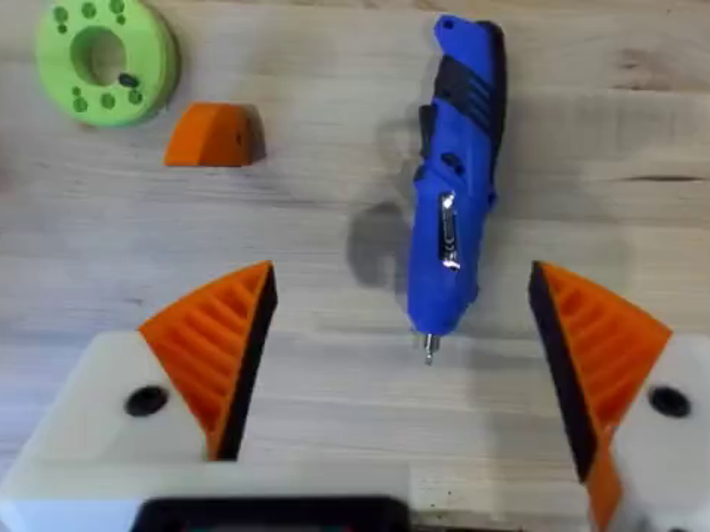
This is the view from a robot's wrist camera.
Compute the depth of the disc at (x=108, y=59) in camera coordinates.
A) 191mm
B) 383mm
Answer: B) 383mm
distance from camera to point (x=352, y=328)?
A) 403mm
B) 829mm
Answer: A) 403mm
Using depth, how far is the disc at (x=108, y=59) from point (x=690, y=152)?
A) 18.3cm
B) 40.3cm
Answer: B) 40.3cm
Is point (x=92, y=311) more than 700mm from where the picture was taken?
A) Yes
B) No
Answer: B) No
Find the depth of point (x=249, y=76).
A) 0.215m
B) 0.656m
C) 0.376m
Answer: C) 0.376m
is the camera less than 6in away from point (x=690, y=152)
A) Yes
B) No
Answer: B) No
